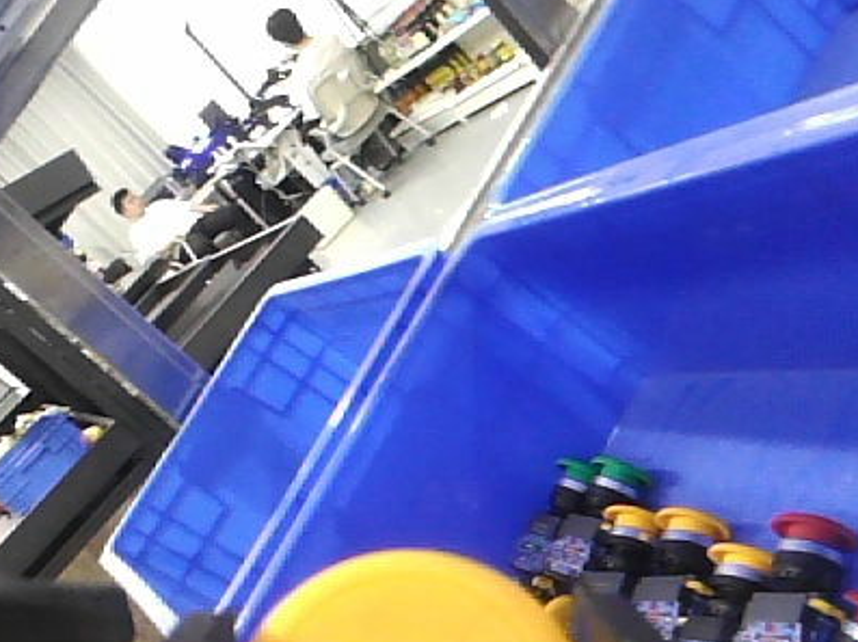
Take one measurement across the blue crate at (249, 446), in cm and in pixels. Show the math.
Physical size ≈ 31.4 cm
Opposite edges: (147, 613), (362, 271)
Apparent size = √((362 - 147)² + (613 - 271)²) = 404 px
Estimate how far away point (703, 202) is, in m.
0.49
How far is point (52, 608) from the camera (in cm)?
35.5
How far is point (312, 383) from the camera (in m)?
1.09
